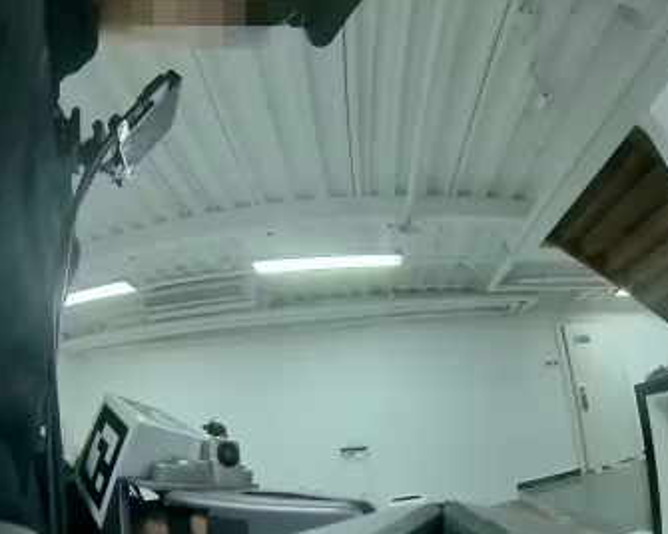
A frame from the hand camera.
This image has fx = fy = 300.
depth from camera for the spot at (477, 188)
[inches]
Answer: It's about 89.8 inches away.
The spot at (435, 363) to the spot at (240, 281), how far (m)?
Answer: It comes to 2.325 metres.
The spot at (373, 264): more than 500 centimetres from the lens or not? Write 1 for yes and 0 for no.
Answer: 0
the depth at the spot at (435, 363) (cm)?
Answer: About 326.9 centimetres from the camera.
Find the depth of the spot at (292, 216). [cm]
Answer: That's 248.7 centimetres.
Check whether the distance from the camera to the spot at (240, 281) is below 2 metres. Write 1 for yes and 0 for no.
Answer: 0
